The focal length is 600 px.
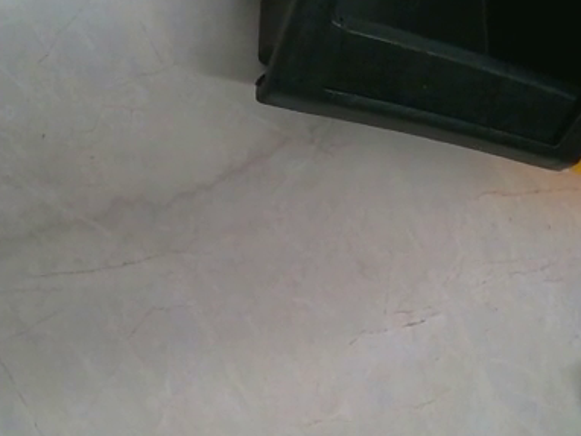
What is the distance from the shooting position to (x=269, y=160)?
194mm

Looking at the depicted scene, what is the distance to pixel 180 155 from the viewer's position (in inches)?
7.08

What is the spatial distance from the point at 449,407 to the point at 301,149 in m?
0.10

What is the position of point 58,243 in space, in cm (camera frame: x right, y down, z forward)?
(-6.3, 0.7, 15.8)

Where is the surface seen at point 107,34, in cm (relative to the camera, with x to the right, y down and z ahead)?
(-5.5, -5.5, 17.8)

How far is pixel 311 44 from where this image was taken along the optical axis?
15.8 cm

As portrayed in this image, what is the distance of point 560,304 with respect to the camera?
0.24m

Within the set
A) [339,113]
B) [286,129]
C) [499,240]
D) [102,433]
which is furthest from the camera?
[499,240]

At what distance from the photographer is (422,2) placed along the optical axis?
0.24 m

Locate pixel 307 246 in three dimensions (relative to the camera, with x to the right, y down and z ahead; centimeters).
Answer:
(0.5, 0.9, 19.3)

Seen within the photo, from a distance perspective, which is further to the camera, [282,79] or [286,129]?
[286,129]

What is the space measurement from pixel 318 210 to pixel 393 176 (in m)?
0.04

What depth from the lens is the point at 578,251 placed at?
0.25 meters

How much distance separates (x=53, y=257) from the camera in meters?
0.16

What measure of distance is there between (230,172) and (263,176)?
0.01 metres

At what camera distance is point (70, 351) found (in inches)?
6.02

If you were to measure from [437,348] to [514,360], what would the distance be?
0.04 meters

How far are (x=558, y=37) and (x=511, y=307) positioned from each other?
0.10m

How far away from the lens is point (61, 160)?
16.3cm

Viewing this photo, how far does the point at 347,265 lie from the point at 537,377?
0.302ft

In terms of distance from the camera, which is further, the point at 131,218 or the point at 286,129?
the point at 286,129

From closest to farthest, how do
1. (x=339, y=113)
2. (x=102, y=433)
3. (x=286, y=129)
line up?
(x=102, y=433) < (x=339, y=113) < (x=286, y=129)

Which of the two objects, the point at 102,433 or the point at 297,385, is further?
the point at 297,385
